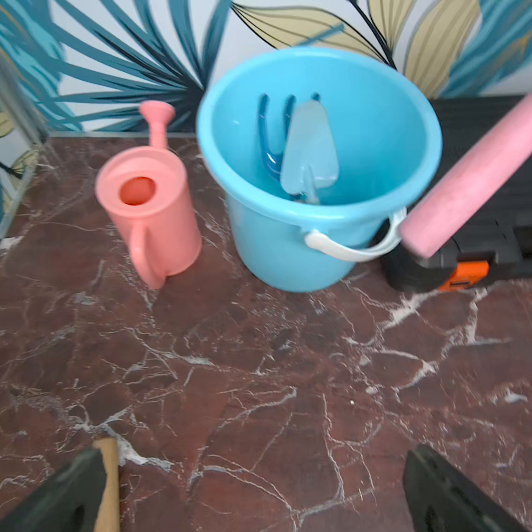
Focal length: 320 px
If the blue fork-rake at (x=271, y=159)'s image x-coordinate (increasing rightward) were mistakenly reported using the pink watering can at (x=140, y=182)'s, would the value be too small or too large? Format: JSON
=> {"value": "too small"}
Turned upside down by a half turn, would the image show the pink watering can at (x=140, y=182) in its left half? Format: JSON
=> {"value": "no"}
